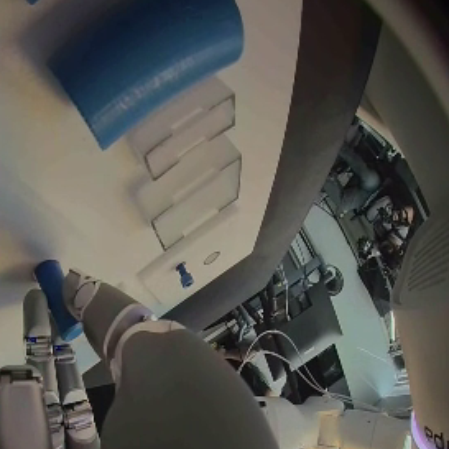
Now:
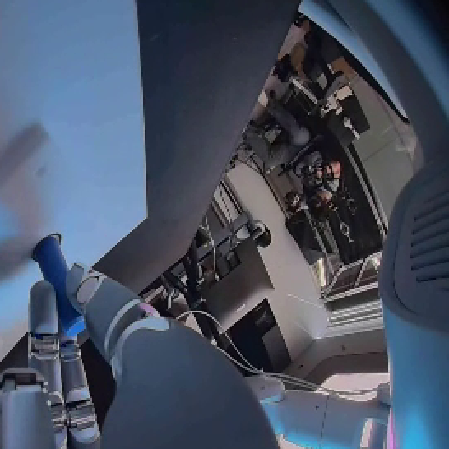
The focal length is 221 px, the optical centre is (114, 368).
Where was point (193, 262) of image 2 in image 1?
[269, 297]
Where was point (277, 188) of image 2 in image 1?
[349, 233]
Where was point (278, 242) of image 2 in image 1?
[350, 289]
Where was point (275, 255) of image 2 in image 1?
[345, 302]
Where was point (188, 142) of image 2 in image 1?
[282, 208]
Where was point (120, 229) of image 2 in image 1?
[237, 257]
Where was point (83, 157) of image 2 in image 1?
[240, 216]
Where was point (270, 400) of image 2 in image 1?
[330, 413]
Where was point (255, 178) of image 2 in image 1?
[329, 221]
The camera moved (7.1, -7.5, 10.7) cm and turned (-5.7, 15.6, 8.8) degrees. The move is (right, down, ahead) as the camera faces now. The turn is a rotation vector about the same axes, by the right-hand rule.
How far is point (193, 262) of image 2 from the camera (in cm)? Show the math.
Same point in image 1: (269, 297)
Lens distortion: too large to triangulate
Estimated depth ≈ 67.0 cm
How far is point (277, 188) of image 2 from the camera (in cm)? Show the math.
Same point in image 1: (349, 233)
Lens distortion: too large to triangulate
Estimated depth ≈ 201.7 cm
